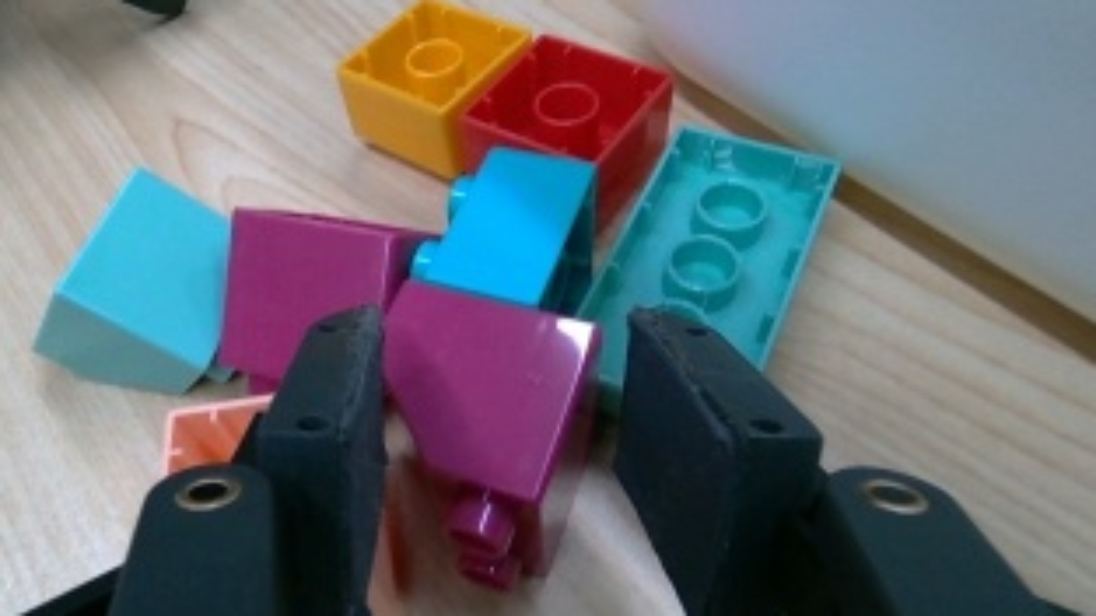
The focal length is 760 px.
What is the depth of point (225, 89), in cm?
20.7
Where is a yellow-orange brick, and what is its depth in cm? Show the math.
Pixel: (428, 75)
Opposite edges: (383, 148), (458, 9)
Size in the image = sqrt((458 - 383)^2 + (148 - 9)^2) = 158 px
Actual size: about 3.6 cm
Distance = focal length * actual size / size in the image = 760 * 3.6 / 158 = 17.3 cm
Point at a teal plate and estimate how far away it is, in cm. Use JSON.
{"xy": [723, 243], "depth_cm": 13.8}
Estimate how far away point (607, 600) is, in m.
0.117
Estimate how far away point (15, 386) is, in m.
0.158
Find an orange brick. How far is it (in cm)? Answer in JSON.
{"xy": [201, 435], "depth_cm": 10.3}
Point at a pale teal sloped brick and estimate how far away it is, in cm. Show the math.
Pixel: (138, 288)
Opposite edges: (117, 381), (206, 203)
Size in the image = sqrt((206 - 117)^2 + (381 - 203)^2) = 199 px
Actual size: about 3.9 cm
Distance = focal length * actual size / size in the image = 760 * 3.9 / 199 = 14.9 cm
